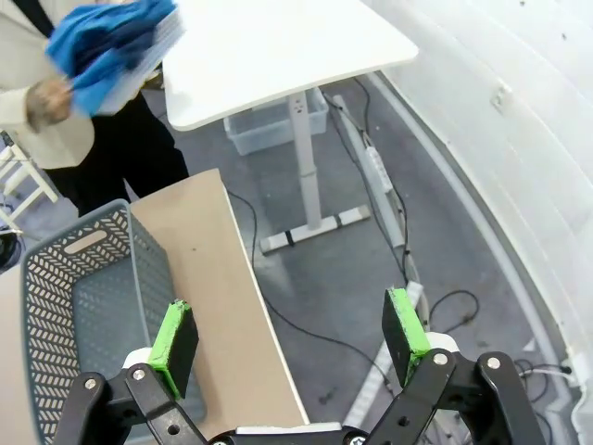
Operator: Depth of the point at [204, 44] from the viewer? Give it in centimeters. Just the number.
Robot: 87
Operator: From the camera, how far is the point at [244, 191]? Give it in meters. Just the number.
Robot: 1.65
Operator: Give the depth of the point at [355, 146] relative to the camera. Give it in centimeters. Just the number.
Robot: 174
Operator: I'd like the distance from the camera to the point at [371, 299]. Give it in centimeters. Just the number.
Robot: 131
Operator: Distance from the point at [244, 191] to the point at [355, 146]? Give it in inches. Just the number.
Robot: 25
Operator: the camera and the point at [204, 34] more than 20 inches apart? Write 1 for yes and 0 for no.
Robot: 1
